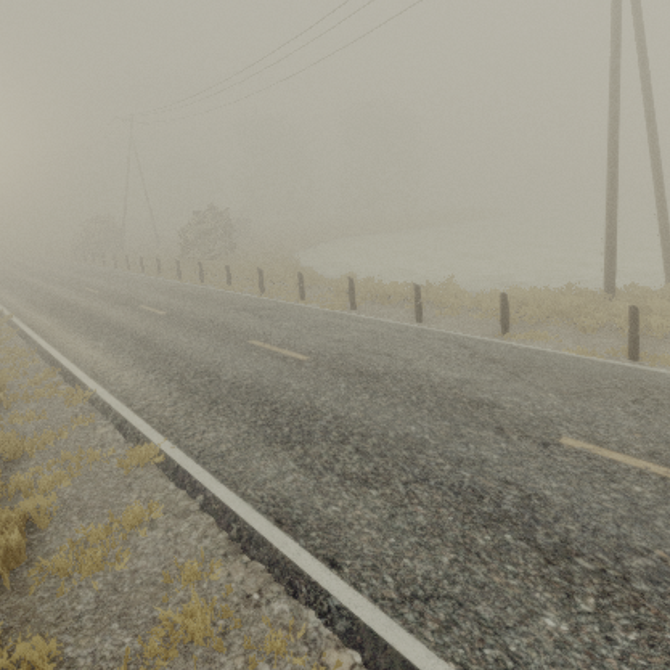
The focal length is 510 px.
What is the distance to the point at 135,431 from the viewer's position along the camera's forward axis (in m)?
8.30

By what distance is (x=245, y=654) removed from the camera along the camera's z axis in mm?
4479

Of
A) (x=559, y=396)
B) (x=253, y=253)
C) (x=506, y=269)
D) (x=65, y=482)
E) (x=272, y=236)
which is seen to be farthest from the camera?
(x=272, y=236)

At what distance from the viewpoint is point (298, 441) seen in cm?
745

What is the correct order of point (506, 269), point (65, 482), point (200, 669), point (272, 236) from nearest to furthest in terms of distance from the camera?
point (200, 669), point (65, 482), point (506, 269), point (272, 236)

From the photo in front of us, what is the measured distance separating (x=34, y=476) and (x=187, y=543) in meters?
3.12

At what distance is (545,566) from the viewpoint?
4.97m

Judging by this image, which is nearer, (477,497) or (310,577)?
(310,577)

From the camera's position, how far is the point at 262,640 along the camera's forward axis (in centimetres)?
461

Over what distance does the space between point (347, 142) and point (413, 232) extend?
21806 mm

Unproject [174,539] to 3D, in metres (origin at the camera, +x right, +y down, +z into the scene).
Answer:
(-1.81, 2.22, 5.89)

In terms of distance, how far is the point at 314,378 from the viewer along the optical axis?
31.7 feet

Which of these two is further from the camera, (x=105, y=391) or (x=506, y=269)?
(x=506, y=269)

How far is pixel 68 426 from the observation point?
893cm

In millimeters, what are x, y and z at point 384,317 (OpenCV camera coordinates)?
(1360, -582, 14887)

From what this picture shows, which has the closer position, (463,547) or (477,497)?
(463,547)

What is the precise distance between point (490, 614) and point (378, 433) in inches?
123

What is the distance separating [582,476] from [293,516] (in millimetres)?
3220

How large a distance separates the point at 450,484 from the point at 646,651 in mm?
2298
